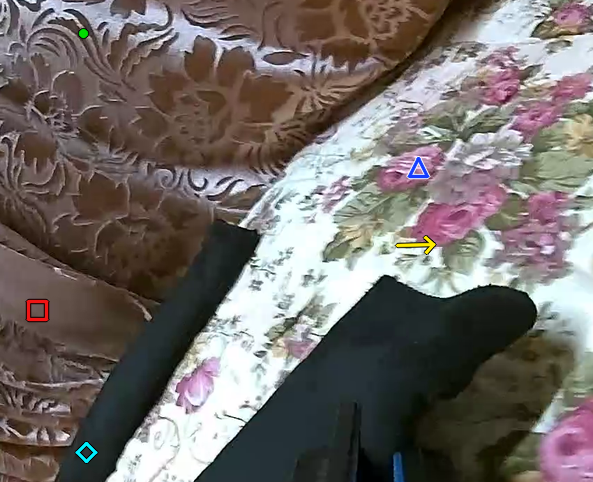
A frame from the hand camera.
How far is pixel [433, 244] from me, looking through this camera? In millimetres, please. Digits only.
238
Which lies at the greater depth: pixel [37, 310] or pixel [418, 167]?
pixel [37, 310]
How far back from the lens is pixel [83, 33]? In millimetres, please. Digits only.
412
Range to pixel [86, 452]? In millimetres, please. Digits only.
397
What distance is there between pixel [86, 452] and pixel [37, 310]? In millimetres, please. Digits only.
191
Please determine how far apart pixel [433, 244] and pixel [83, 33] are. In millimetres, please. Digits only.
450
